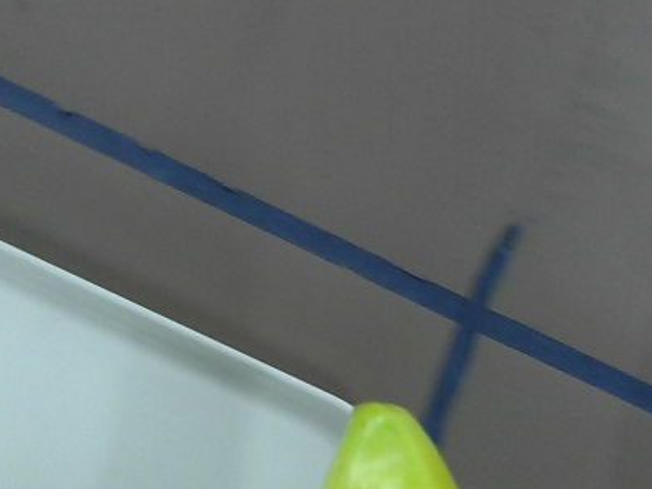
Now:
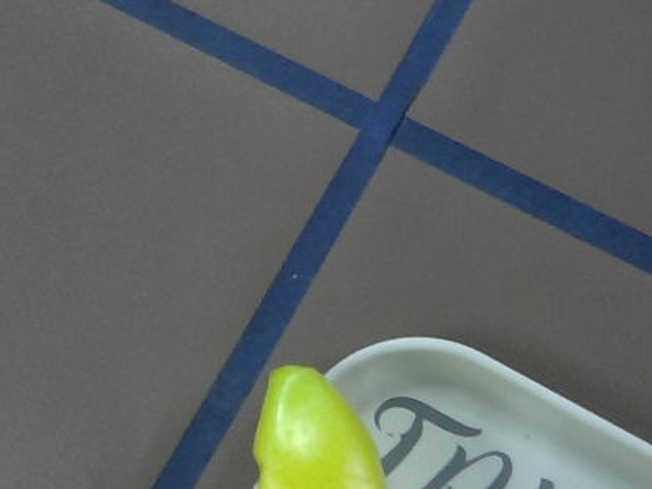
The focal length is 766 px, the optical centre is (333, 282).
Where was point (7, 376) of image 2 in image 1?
out of view
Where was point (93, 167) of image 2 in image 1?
out of view
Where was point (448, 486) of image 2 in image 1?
out of view
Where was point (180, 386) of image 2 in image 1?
out of view
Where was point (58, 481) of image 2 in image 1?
out of view
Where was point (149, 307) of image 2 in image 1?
out of view
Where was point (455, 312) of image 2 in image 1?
out of view
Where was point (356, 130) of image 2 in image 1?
out of view
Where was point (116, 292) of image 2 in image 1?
out of view
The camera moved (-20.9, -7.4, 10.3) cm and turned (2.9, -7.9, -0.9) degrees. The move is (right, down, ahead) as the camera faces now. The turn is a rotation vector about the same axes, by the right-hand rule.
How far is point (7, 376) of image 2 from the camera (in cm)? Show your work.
Same point in image 1: out of view, so can't triangulate
Estimated depth ~ 21.7 cm
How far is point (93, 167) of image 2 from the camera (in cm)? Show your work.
Same point in image 1: out of view, so can't triangulate
Estimated depth ~ 22.7 cm
